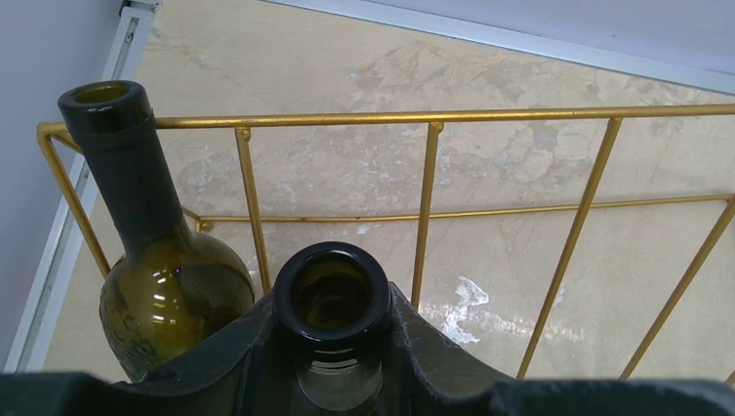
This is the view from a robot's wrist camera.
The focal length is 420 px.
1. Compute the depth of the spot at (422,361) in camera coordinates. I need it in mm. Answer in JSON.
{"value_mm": 77}
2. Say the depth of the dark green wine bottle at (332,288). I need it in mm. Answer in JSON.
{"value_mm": 128}
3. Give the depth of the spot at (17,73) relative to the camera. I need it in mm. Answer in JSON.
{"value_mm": 347}
